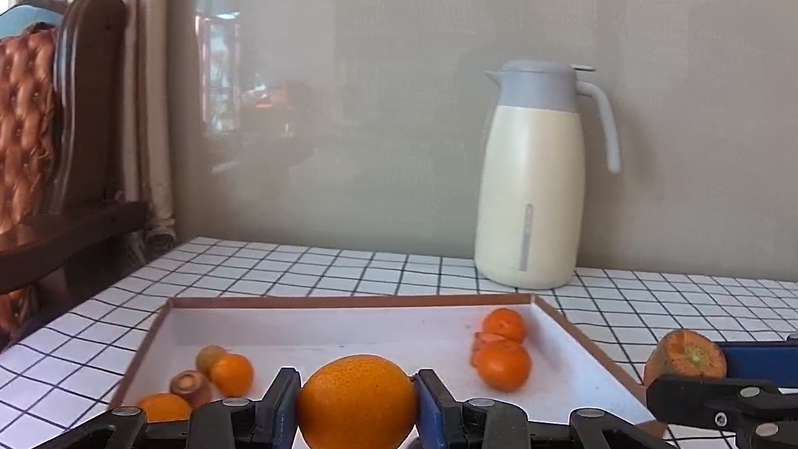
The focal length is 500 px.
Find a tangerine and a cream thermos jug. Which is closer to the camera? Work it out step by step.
Tangerine: at (504, 322), depth ~ 41.3 cm
Cream thermos jug: at (530, 208), depth ~ 54.5 cm
Compare the depths: 41.3 < 54.5
Answer: tangerine
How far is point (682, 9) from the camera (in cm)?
55.1
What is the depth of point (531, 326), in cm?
43.7
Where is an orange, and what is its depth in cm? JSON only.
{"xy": [356, 410], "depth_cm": 12.6}
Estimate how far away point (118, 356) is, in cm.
39.3
